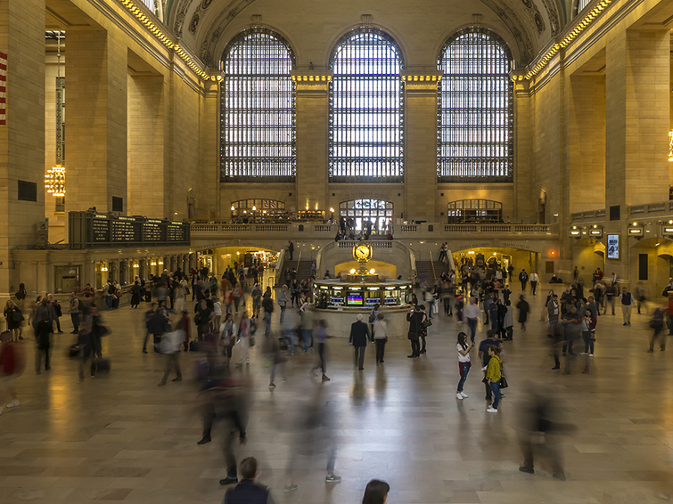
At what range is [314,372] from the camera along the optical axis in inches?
474

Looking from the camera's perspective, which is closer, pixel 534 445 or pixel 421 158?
pixel 534 445

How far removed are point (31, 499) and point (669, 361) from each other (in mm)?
11362

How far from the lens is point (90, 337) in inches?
470

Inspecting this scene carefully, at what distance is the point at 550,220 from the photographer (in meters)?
39.3

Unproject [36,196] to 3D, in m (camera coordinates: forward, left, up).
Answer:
(22.53, 9.44, 1.76)

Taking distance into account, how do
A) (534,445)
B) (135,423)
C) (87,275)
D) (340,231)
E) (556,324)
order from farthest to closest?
(340,231) → (87,275) → (556,324) → (135,423) → (534,445)

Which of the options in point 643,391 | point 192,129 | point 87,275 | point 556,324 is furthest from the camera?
point 192,129

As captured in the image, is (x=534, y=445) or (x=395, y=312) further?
(x=395, y=312)

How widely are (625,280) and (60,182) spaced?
23.5 m

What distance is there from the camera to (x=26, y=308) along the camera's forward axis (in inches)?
794

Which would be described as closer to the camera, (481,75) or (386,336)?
(386,336)

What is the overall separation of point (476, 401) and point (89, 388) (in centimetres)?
594

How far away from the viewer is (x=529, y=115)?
4621cm

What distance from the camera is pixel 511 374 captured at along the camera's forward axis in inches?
472

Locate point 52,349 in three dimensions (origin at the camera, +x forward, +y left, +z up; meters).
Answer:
(15.11, 6.02, -2.08)

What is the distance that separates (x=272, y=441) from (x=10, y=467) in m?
2.70

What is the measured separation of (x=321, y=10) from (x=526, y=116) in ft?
50.3

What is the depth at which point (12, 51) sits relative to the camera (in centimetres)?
2121

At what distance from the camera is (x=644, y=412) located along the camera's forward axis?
9.20 metres

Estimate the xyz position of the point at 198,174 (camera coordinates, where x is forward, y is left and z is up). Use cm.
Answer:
(4583, 890, 501)

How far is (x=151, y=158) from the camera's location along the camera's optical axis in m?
36.5

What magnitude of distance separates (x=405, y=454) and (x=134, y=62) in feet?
99.9
